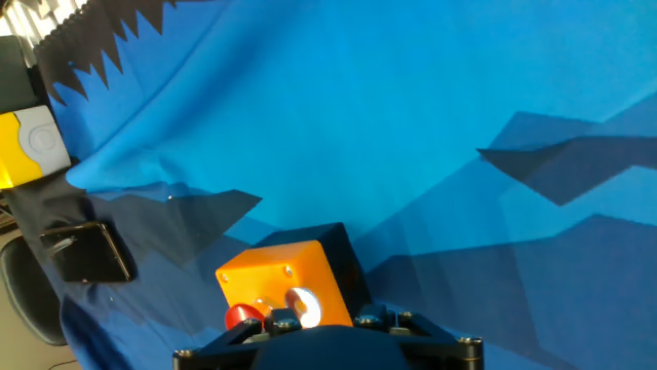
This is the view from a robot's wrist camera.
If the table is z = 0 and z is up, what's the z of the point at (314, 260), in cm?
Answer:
4.4
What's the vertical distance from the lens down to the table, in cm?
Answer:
26.0
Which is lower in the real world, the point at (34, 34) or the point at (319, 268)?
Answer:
point at (34, 34)
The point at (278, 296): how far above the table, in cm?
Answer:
6.4
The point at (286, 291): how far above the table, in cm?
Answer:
6.4
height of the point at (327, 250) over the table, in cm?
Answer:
2.4
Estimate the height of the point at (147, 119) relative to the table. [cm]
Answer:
2.2
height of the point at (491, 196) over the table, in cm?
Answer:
0.0
